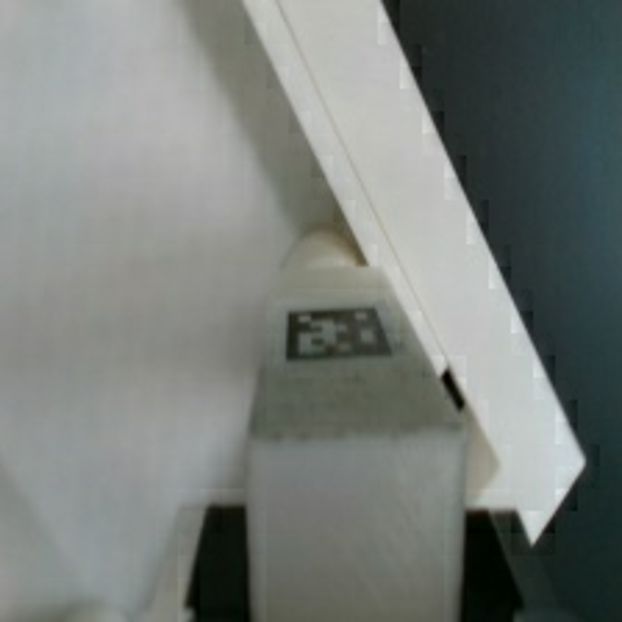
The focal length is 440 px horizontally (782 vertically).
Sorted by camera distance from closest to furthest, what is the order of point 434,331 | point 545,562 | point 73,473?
point 434,331, point 73,473, point 545,562

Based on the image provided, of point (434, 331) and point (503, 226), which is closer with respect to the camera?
point (434, 331)

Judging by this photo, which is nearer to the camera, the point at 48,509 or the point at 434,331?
the point at 434,331

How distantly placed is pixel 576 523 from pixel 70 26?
0.653 feet

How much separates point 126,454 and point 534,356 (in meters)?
0.127

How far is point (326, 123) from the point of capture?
4.45 inches

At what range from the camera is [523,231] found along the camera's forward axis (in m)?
0.151

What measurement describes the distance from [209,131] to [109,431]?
6.4cm

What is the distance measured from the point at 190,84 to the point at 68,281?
0.053 meters

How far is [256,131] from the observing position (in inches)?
5.27

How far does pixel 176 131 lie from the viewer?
0.443ft

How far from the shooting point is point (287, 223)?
0.137 meters

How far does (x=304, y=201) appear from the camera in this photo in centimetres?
13.6

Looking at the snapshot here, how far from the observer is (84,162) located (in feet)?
0.449

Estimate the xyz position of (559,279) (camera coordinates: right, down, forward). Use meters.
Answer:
(0.085, -0.005, 0.154)

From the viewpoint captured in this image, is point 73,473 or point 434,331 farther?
point 73,473

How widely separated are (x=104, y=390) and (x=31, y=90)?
5.6 centimetres

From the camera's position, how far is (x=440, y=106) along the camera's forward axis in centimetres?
14.4

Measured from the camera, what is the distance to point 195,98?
134 mm

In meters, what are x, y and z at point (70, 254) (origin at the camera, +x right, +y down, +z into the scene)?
(-0.077, -0.009, 0.139)

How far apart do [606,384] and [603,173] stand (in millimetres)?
43

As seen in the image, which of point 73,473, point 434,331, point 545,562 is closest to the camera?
point 434,331

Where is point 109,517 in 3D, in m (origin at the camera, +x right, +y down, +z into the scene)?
(-0.069, 0.040, 0.147)
